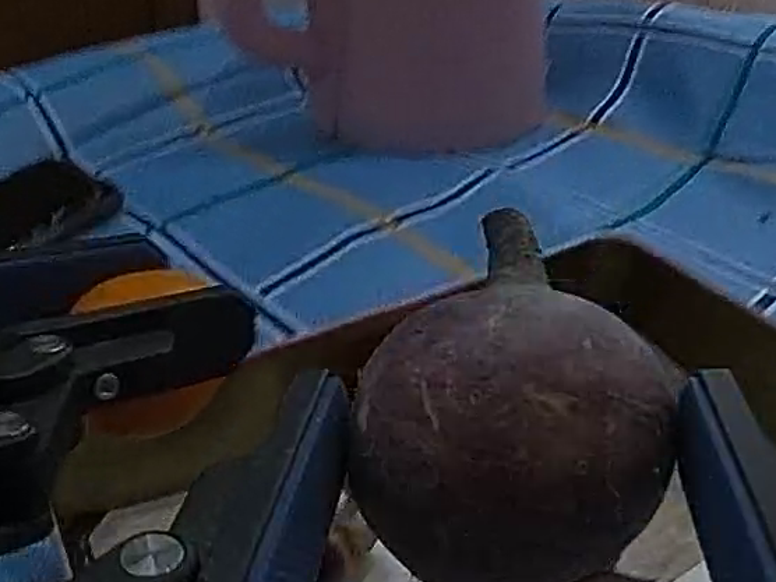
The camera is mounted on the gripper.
### Starting your eye at the purple fruit at (x=508, y=419) in the image and moving it to the orange at (x=159, y=413), does your gaze move right or left?
left

### After swapping the positions of the purple fruit at (x=508, y=419) and the orange at (x=159, y=413) in an editor, which side of the orange at (x=159, y=413) is the purple fruit at (x=508, y=419) on, left or right?
left

### Suppose a laser rangefinder on the camera measures both. Which reflection returns sooner, the purple fruit at (x=508, y=419) or the orange at (x=159, y=413)?
the purple fruit

### If a portrait-mode effect kept the foreground crisp and blurred the background, which of the orange at (x=159, y=413) or the purple fruit at (x=508, y=419) would end up sharper?
the purple fruit

